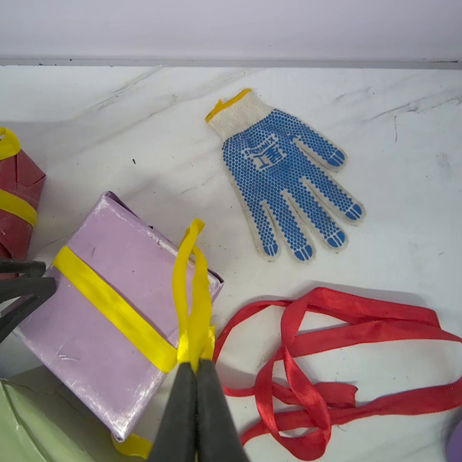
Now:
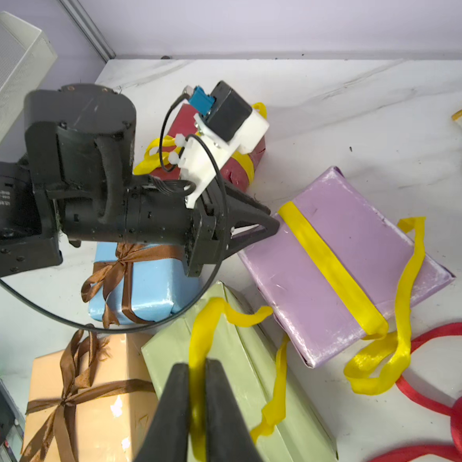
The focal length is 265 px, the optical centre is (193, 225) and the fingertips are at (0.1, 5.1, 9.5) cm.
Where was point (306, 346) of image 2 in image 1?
[112, 419]
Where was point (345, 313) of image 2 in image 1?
[142, 361]
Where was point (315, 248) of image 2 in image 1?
[100, 295]
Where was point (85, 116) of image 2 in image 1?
out of view
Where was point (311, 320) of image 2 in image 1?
[111, 384]
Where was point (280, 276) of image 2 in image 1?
[69, 344]
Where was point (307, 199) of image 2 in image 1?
[82, 239]
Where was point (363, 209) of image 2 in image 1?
[139, 235]
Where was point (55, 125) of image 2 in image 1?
out of view
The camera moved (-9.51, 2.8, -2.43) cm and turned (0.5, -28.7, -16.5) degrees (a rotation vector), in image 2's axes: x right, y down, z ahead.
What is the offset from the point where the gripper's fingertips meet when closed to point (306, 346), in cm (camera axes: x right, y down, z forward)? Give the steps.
In image 1: (112, 419)
Lens distortion: small
Without the rotation = (112, 419) rotated by (-0.5, 28.7, 16.5) degrees = (197, 398)
Disparity in x = 197 - 306 = -109 px
Pixels from centre = 197 - 193 = 4 px
Depth = (focal length * move right - pixels from centre * move ahead) / disparity = (265 * (-9.51) - 4 * (-2.43)) / (-109) = (-2520.15 - (-9.72)) / (-109) = -2510.43 / (-109) = 23.0 cm
Right of the camera ≈ 9.9 cm
Down from the camera ≈ 9.9 cm
From the fingertips = (right, down, depth) - fingertips = (9.9, 9.9, 23.0) - (0.1, 5.1, 9.5) = (9.8, 4.8, 13.5) cm
Would the fingertips close on that exact spot? no
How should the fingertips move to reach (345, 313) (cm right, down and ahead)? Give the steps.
In image 1: (142, 361)
Lens distortion: small
Without the rotation = (142, 361) rotated by (-0.5, 28.7, 16.5) degrees = (238, 362)
Disparity in x = 238 - 345 = -107 px
Pixels from centre = 238 - 193 = 45 px
Depth = (focal length * move right - pixels from centre * move ahead) / disparity = (265 * (-9.51) - 45 * (-2.43)) / (-107) = (-2520.15 - (-109.35)) / (-107) = -2410.8 / (-107) = 22.5 cm
Right of the camera ≈ 13.0 cm
Down from the camera ≈ 7.0 cm
From the fingertips = (right, down, depth) - fingertips = (13.0, 7.0, 22.5) - (0.1, 5.1, 9.5) = (12.9, 1.9, 13.0) cm
Would the fingertips close on that exact spot? no
